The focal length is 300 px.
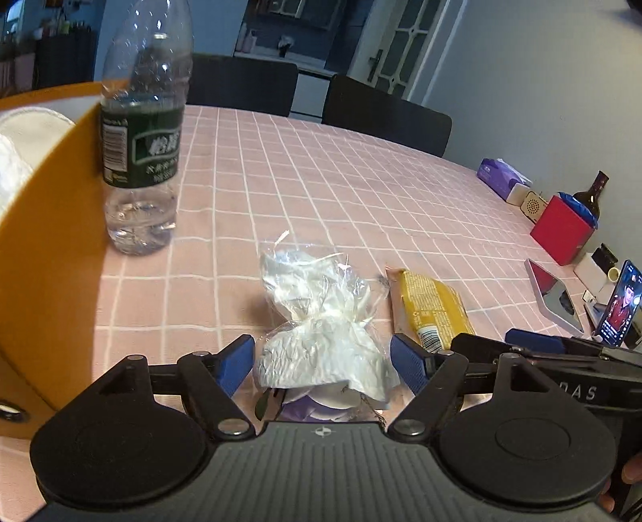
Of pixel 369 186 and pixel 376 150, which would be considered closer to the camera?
pixel 369 186

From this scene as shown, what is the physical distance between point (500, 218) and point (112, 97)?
0.696m

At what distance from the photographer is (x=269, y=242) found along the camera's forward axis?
27.0 cm

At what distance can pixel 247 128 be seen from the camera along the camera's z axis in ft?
1.628

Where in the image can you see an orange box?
(44, 225)

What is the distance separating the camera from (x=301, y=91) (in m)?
1.756

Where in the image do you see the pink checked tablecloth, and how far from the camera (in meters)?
[305, 169], 0.421 meters

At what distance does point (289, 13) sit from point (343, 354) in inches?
99.71

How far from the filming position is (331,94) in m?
0.719

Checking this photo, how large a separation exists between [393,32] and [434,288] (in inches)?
77.28

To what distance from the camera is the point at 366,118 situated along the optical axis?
29.35 inches

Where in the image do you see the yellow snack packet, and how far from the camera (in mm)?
(427, 311), 217 mm

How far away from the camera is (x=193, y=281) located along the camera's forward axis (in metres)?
0.208

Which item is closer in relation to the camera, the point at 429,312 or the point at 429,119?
the point at 429,312

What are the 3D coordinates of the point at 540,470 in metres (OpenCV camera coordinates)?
(0.042, 0.040, 0.037)

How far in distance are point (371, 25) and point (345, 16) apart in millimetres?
492

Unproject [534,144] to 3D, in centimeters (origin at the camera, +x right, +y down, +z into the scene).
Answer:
(64.6, -38.4, 70.3)

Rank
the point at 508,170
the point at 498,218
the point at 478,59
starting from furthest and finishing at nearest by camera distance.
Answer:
the point at 478,59, the point at 508,170, the point at 498,218

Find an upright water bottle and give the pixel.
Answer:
[141, 133]

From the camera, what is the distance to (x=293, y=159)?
44.1cm

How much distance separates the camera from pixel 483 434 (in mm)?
51
